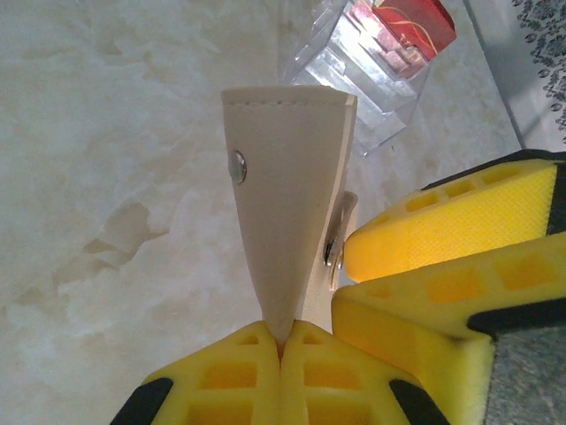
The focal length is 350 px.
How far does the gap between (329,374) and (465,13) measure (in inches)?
24.44

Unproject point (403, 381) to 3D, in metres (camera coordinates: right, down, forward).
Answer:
(0.023, 0.030, 0.063)

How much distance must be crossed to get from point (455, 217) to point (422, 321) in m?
0.054

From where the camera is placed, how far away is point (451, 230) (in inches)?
4.12

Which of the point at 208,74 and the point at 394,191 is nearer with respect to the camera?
the point at 208,74

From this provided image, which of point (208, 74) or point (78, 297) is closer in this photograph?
point (78, 297)

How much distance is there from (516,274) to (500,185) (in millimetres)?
44

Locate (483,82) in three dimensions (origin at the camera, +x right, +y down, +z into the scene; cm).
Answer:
(30.8, -19.8, 51.4)

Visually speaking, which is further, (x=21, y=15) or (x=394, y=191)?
(x=394, y=191)

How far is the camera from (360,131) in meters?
0.307

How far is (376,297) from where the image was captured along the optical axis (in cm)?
7.5

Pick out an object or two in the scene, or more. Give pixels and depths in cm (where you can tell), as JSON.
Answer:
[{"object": "clear plastic sleeve", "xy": [354, 88]}, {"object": "card holder", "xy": [287, 177], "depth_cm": 7.2}]

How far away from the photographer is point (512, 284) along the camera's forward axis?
0.062m

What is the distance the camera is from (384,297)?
73mm

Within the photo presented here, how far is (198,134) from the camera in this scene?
0.230 metres

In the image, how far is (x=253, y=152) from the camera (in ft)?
0.235

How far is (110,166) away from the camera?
0.638 feet
